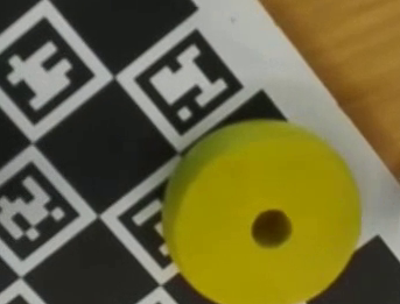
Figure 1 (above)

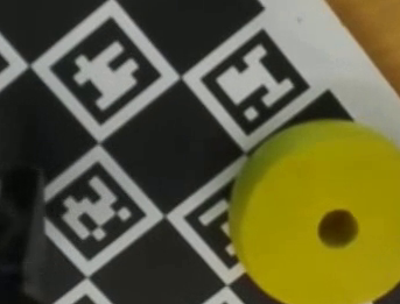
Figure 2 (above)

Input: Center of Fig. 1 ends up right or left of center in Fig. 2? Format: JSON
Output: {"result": "right"}
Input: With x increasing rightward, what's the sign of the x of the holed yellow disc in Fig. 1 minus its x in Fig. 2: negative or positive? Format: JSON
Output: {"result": "negative"}
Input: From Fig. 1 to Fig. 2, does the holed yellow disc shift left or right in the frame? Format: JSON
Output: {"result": "right"}
